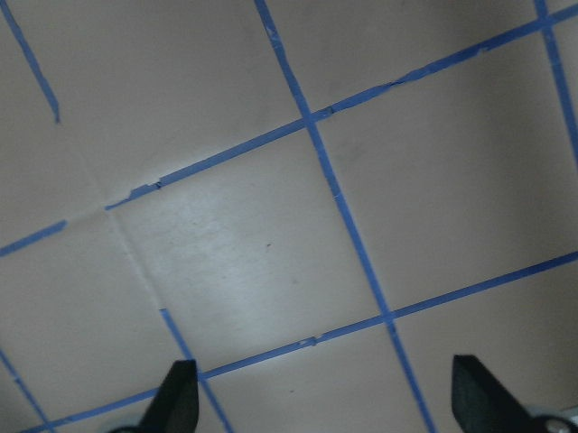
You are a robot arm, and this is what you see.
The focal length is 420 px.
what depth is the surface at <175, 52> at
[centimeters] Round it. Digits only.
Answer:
42
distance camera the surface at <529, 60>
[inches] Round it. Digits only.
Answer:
16
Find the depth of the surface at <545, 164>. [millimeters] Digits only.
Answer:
423
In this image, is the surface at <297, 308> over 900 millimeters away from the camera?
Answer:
No
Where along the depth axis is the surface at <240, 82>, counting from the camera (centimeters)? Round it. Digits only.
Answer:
42
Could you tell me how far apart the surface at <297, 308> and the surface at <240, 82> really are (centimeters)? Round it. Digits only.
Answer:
26
